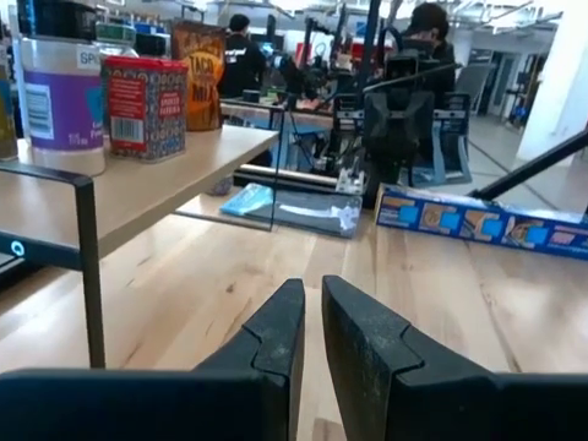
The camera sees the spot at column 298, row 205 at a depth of 69.8 centimeters.
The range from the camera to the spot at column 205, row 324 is 37.1 centimeters.
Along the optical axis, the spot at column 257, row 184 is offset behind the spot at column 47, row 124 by 53.2 centimeters.
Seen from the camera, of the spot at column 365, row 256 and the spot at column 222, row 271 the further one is the spot at column 365, row 256.
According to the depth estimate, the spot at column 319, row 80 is 264.4 centimeters from the camera.
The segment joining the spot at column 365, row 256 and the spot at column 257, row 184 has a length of 31.7 centimeters.
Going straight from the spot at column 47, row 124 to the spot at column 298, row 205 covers 47.4 centimeters.
